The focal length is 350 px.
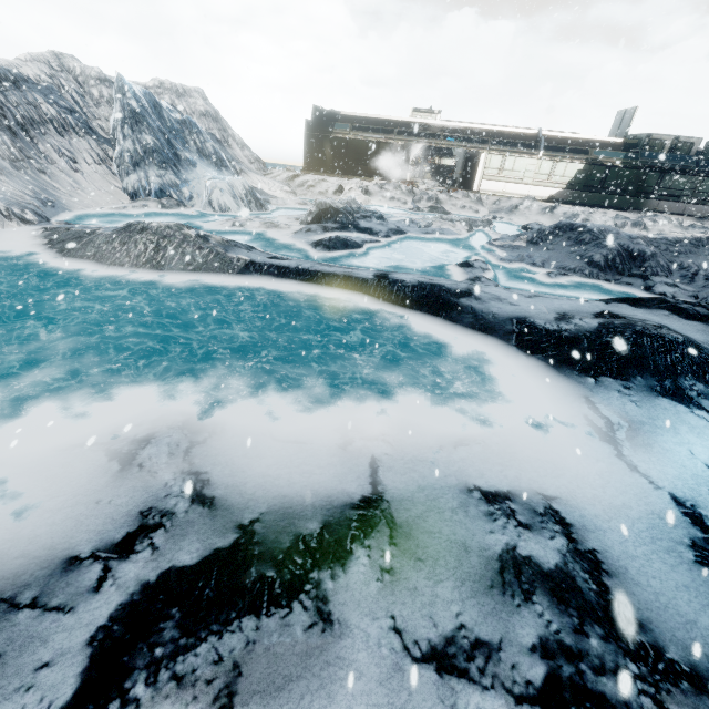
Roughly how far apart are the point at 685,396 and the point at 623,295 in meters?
7.31

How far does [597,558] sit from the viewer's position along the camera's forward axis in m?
3.38

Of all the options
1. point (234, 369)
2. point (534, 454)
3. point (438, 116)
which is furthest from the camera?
point (438, 116)

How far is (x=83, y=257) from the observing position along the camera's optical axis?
9.42m

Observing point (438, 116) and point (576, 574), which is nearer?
point (576, 574)

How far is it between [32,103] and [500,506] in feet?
76.3

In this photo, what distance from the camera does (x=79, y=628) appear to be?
253 centimetres

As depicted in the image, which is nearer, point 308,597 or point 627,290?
point 308,597

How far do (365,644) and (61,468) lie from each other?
374cm

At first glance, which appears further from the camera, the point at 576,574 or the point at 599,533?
the point at 599,533

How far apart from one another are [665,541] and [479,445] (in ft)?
6.69

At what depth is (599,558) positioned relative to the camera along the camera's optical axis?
133 inches

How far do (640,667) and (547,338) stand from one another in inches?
230

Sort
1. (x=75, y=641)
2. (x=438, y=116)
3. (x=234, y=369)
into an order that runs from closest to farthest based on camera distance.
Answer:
1. (x=75, y=641)
2. (x=234, y=369)
3. (x=438, y=116)

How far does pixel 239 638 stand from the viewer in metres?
2.45

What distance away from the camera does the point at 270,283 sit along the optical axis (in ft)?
30.8

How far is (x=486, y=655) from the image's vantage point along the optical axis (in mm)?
2498

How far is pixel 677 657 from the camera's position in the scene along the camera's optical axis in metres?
2.62

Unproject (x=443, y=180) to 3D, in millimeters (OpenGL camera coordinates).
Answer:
(8600, 16827, -34188)

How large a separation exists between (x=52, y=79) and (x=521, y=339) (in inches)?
987

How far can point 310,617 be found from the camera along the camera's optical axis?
2607 mm

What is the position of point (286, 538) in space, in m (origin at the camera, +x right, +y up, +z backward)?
(-0.63, -1.71, -3.29)

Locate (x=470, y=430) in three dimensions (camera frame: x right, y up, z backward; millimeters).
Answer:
(1700, -1115, -5207)
